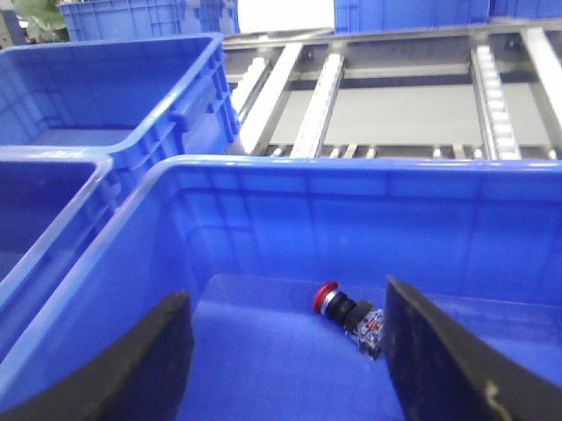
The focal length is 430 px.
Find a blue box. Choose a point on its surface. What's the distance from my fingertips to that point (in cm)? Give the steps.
Where the fingertips would meet: at (289, 318), depth: about 11.7 cm
Blue box: at (356, 15), depth: about 127.0 cm
Forward = object depth - fingertip depth = 127.0 - 11.7 = 115.3 cm
Right of the fingertips: about 22.4 cm
Down from the fingertips: about -57.2 cm
Total distance = sqrt(forward^2 + right^2 + down^2) = sqrt(115.3^2 + 22.4^2 + (-57.2)^2) = 130.6 cm
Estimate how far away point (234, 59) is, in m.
1.04
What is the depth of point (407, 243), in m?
0.40
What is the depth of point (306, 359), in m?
0.41
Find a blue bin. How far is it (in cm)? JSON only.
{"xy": [143, 103], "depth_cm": 76.5}
